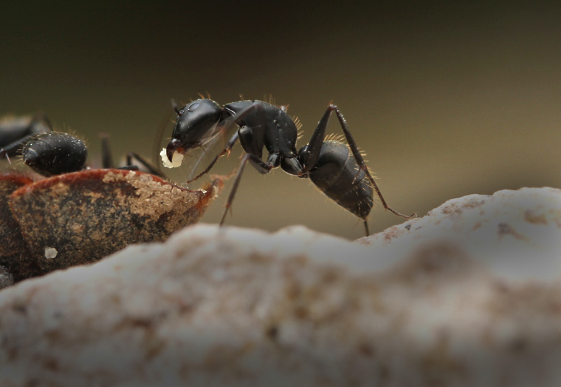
Checking: how far is the reddish-brown shell fragment at (101, 214) from my camera right now, in cm?

Maybe 2 centimetres.

Give the 3D distance separating the reddish-brown shell fragment at (101, 214) and the black ant at (282, 150). (Unit: cm)

Straight line: 1 centimetre.

Give me the range from the camera to the black ant at (282, 150). (Unit: cm)

Maybe 3 centimetres.

For this image, determine the depth of the point at (9, 253). (Unit: cm)

2 centimetres.

From this vantage point, how far off is the point at (86, 183), in cm?

2 centimetres.

